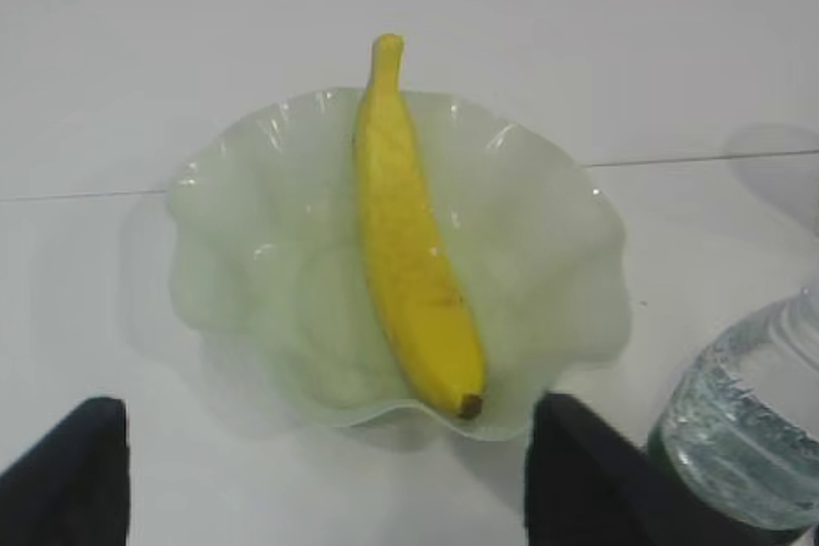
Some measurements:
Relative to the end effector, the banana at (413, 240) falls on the right.
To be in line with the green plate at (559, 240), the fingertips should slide twelve centimetres to the right.
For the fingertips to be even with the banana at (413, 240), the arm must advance thirty centimetres.
